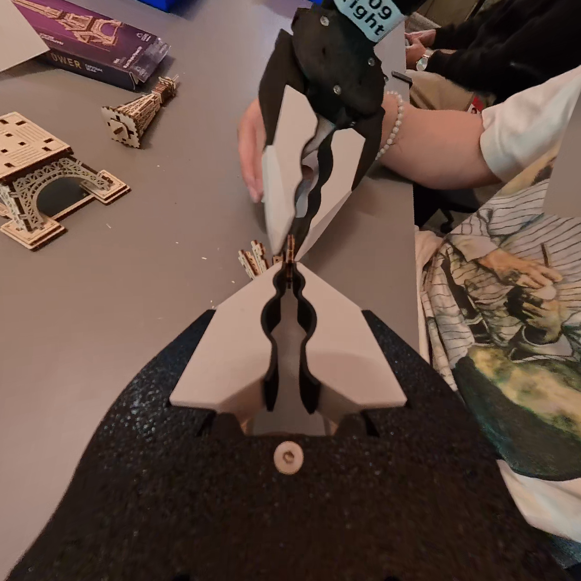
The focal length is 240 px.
Prompt: farther from camera: the purple kit box located at <94, 41> than pixel <263, 26>? (yes/no)
Response: no

Prompt: Where along the depth axis is pixel <573, 387>, counting from the camera? Roughly is fine. Tell me briefly.
Response: Somewhere near 0.19 m.

Prompt: farther from camera: the grey table located at <157, 298> or pixel <108, 537>? Tell me briefly.
Response: The grey table located at <157, 298>, by depth.

